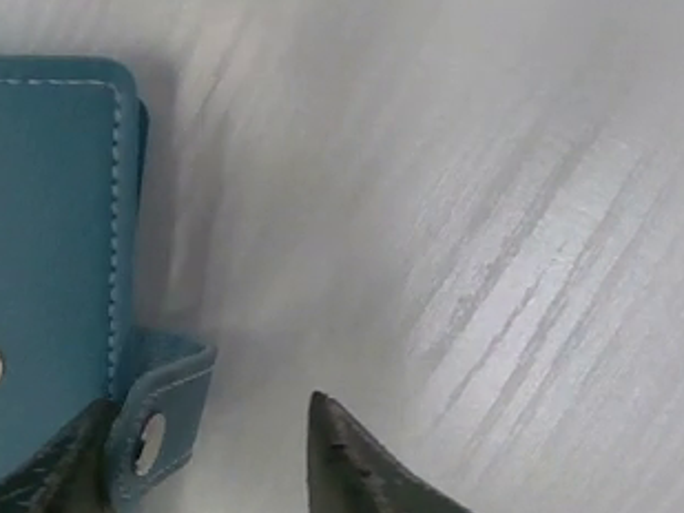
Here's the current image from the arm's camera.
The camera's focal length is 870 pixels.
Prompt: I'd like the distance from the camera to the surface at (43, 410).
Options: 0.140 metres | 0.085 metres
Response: 0.140 metres

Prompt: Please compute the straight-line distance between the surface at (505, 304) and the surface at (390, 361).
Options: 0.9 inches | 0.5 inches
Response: 0.9 inches

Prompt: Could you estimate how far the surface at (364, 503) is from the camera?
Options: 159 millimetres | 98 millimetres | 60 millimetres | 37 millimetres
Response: 98 millimetres

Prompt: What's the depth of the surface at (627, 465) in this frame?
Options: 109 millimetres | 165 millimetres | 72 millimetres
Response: 165 millimetres

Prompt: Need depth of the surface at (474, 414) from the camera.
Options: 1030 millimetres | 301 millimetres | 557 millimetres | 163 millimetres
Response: 163 millimetres

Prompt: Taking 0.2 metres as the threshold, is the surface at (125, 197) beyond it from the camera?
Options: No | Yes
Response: No

